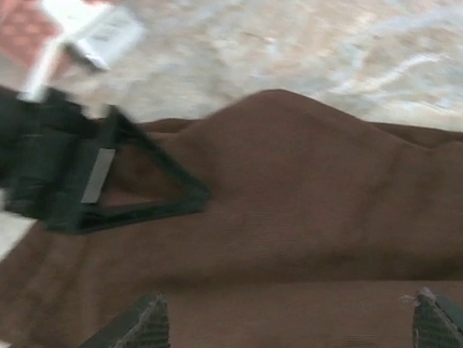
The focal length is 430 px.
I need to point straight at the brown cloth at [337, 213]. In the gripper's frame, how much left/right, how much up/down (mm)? 33 mm to the right, 81 mm down
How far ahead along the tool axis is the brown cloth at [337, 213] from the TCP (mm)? roughly 165 mm
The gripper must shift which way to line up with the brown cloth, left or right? right
